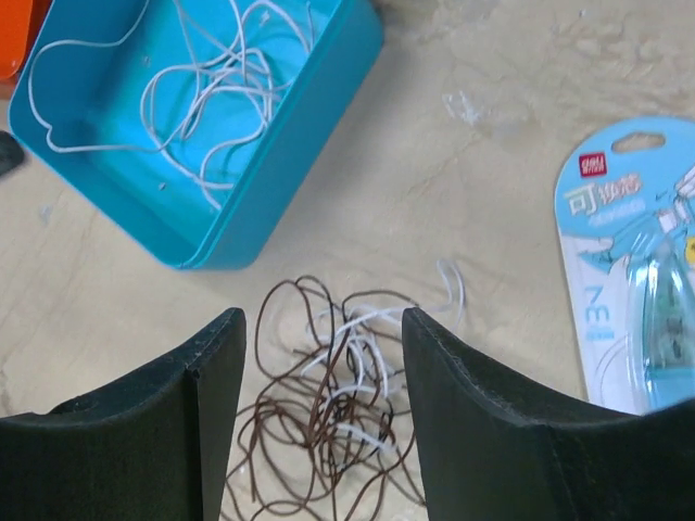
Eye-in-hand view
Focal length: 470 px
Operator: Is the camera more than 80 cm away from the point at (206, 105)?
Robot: No.
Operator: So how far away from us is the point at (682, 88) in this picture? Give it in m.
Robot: 0.230 m.
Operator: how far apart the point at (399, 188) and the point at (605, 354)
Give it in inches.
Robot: 5.4 in.
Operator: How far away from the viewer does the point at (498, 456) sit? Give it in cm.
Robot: 6.6 cm.
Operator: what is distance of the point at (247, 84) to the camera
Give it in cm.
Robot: 30.2 cm.
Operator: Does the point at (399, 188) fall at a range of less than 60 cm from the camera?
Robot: Yes.
